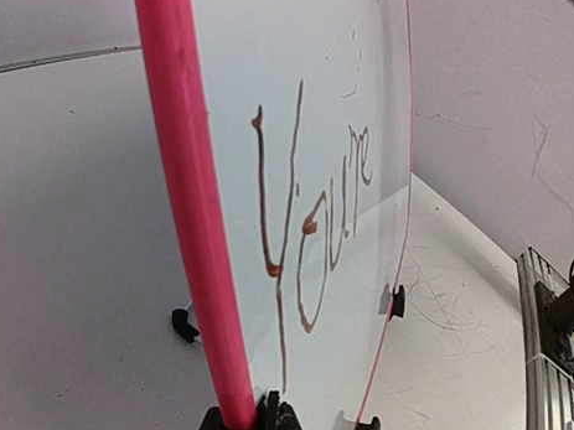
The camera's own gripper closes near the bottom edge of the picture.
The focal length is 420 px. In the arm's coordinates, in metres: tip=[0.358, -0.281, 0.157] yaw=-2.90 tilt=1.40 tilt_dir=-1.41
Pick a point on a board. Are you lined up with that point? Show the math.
Board: pixel (277, 21)
Spot straight below the gripper: (255, 418)
Gap right in the picture ≈ -0.029 m (measured in the arm's xy plane; from this camera angle, the point appears right of the landing spot)
Gap up in the picture ≈ 0.046 m
Picture right, in the arm's axes = (cos(yaw), sin(yaw)) = (cos(-2.90), sin(-2.90)) = (-0.971, -0.239)
Picture up, in the arm's axes = (-sin(yaw), cos(yaw)) = (0.239, -0.971)
Move = gap right × picture right + gap up × picture up = -0.029 × (-0.971, -0.239) + 0.046 × (0.239, -0.971) = (0.039, -0.038) m
Target = tip + move = (0.358, -0.281) + (0.039, -0.038) = (0.397, -0.319) m
Length of the move = √(0.039² + (-0.038)²) = 0.054 m
Lined up (within 0.02 m)? 0.054 ≥ 0.02, so no
